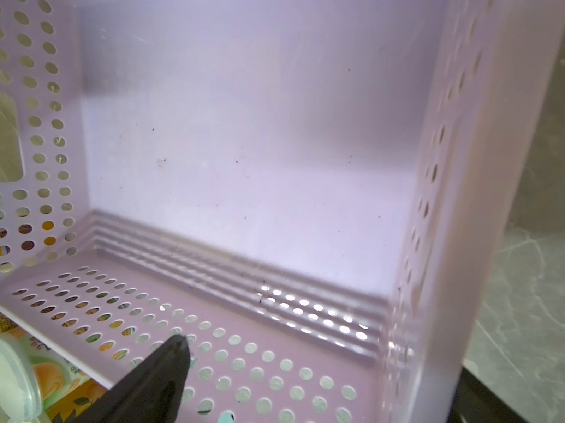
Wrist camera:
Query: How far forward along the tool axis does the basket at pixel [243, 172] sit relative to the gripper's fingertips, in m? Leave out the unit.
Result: 0.113
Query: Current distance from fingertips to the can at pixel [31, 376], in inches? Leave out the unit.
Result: 10.2
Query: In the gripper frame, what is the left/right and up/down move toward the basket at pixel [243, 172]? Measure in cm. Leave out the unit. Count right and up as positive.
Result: (-4.1, 3.2)
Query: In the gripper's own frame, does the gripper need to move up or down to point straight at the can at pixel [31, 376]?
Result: down
